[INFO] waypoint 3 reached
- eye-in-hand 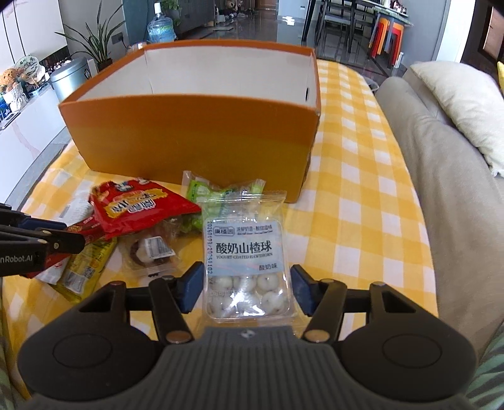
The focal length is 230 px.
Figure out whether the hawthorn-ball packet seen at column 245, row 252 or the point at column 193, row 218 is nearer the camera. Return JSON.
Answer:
{"answer": "hawthorn-ball packet seen at column 245, row 252"}
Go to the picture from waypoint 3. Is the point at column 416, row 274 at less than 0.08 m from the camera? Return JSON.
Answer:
{"answer": false}
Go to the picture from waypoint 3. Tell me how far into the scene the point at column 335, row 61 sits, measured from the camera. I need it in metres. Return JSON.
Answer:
{"answer_m": 1.788}
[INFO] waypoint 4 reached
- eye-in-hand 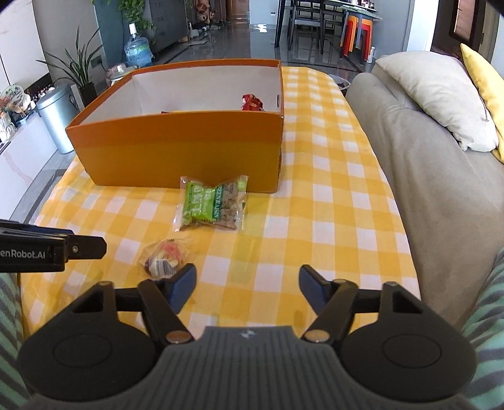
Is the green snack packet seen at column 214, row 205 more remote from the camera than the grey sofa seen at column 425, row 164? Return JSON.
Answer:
{"answer": false}
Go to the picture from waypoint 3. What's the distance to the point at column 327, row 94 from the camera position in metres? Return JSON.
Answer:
{"answer_m": 0.411}
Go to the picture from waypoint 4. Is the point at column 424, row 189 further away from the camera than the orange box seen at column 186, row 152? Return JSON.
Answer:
{"answer": true}
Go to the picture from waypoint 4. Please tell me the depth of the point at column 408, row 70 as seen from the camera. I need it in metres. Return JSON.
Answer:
{"answer_m": 0.467}
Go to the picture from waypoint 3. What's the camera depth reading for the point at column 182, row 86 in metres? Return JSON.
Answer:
{"answer_m": 0.371}
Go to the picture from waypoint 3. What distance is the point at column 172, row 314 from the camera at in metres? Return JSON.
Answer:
{"answer_m": 0.067}
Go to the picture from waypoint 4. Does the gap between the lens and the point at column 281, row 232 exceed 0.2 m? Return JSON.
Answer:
{"answer": true}
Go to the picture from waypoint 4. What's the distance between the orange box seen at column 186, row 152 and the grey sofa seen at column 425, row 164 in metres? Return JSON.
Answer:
{"answer_m": 0.472}
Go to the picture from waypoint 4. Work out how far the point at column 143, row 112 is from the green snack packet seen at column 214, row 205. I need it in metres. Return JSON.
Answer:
{"answer_m": 0.329}
